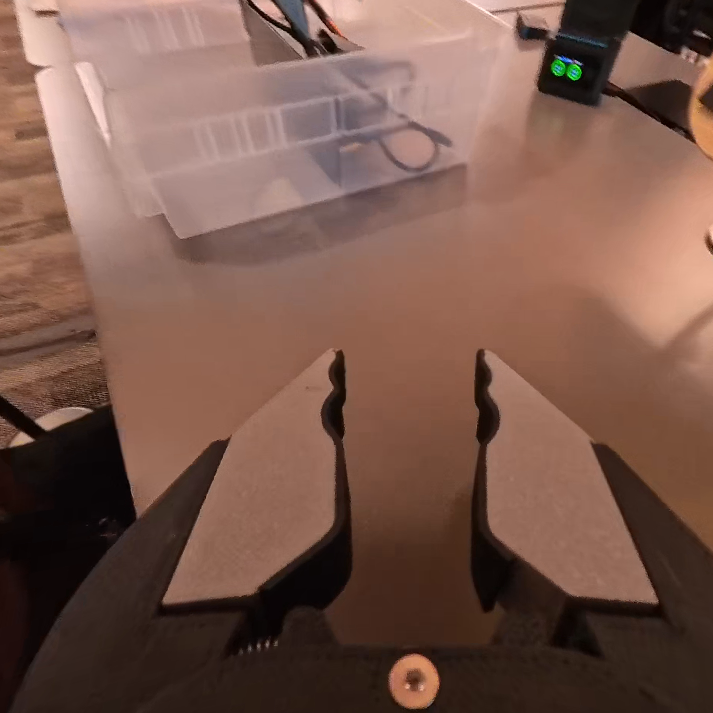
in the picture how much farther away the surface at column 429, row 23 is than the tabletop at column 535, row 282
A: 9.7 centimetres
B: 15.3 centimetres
A
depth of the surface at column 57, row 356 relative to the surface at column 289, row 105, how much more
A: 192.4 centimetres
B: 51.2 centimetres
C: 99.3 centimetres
C
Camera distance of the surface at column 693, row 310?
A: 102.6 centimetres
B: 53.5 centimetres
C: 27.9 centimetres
C
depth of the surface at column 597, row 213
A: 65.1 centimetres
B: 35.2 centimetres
B
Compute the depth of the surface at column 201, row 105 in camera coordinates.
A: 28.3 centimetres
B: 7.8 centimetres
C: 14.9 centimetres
A
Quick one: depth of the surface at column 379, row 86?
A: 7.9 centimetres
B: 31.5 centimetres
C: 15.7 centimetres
B
